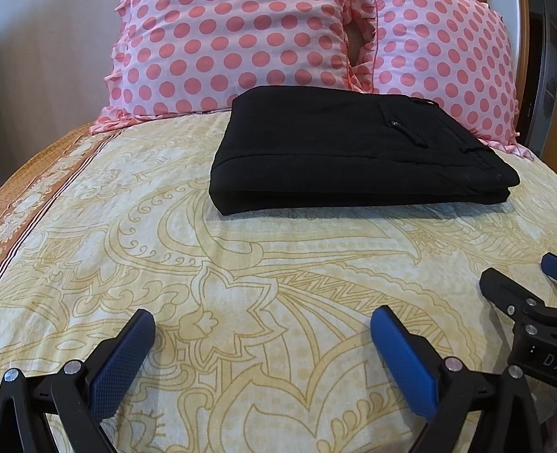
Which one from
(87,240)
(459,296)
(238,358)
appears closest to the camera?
(238,358)

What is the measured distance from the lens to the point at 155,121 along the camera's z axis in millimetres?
367

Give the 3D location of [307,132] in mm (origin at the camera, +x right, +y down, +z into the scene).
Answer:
(27, -85, 223)

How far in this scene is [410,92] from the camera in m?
0.375

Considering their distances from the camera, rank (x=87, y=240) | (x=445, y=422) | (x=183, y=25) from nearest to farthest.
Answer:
(x=445, y=422)
(x=87, y=240)
(x=183, y=25)

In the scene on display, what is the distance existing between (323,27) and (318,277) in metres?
0.426

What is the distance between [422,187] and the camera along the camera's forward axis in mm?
165

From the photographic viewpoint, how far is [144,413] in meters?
0.074

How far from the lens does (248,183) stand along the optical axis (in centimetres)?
16.1

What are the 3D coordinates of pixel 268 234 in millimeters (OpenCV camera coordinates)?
(-6, 5, 159)

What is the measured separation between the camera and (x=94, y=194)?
19.6cm

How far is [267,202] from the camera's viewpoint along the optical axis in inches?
6.77

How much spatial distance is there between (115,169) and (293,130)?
0.189m

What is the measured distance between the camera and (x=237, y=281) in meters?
0.130

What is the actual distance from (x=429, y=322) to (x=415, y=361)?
0.051 m

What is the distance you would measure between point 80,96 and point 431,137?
708 mm

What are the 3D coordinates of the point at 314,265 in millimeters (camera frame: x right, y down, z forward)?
(20, 21, 141)

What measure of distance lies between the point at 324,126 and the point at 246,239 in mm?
150

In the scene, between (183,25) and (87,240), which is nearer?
(87,240)

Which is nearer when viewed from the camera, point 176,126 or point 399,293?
point 399,293

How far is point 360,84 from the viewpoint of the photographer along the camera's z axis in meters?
0.441

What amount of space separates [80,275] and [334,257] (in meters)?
0.155
